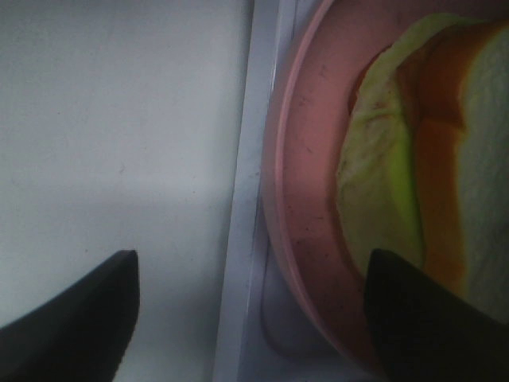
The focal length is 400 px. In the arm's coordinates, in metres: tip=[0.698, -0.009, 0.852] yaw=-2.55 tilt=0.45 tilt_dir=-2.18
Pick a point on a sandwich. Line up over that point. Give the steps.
Sandwich: pixel (413, 159)
Spot straight below the gripper: (170, 196)
Offset right in the image: about 0.086 m
Offset up in the image: about 0.028 m
Image right, in the arm's axes = (cos(yaw), sin(yaw)) = (cos(-2.55), sin(-2.55)) = (-0.830, -0.558)
Image up, in the arm's axes = (-sin(yaw), cos(yaw)) = (0.558, -0.830)
Move = offset right * image right + offset up * image up = 0.086 * (-0.830, -0.558) + 0.028 * (0.558, -0.830) = (-0.056, -0.071) m
Goal = tip + move = (0.698, -0.009) + (-0.056, -0.071) = (0.642, -0.080) m
Distance to move = sqrt((-0.056)^2 + (-0.071)^2) = 0.090 m
Lined up before moving (within 0.02 m)? 0.090 >= 0.02, so no
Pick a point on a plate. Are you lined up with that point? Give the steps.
Plate: pixel (306, 159)
Spot straight below the gripper: (170, 196)
Offset right in the image: about 0.042 m
Offset up in the image: about 0.028 m
Image right, in the arm's axes = (cos(yaw), sin(yaw)) = (cos(-2.55), sin(-2.55)) = (-0.830, -0.558)
Image up, in the arm's axes = (-sin(yaw), cos(yaw)) = (0.558, -0.830)
Move = offset right * image right + offset up * image up = 0.042 * (-0.830, -0.558) + 0.028 * (0.558, -0.830) = (-0.019, -0.047) m
Goal = tip + move = (0.698, -0.009) + (-0.019, -0.047) = (0.679, -0.056) m
Distance to move = sqrt((-0.019)^2 + (-0.047)^2) = 0.051 m
Lined up (within 0.02 m)? 0.051 >= 0.02, so no
